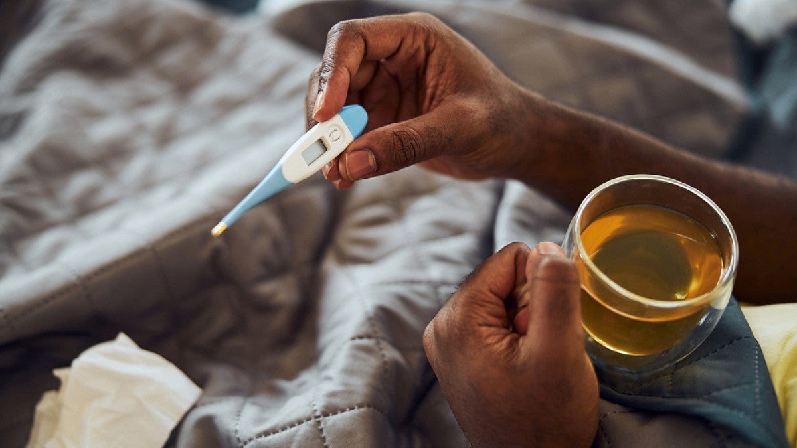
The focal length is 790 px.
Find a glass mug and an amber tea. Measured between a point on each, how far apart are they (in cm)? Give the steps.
Glass mug: at (649, 270), depth ~ 40.8 cm
Amber tea: at (647, 275), depth ~ 40.7 cm
Offset in the image plane ~ 0.3 cm
Depth offset = 40.8 - 40.7 = 0.1 cm
Total distance = sqrt(offset in the image plane**2 + depth offset**2) = sqrt(0.3**2 + 0.1**2) = 0.3 cm
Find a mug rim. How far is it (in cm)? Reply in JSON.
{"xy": [638, 298], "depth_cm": 37.1}
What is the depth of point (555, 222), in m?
0.603
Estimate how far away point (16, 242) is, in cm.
55.3
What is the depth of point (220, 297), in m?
0.548
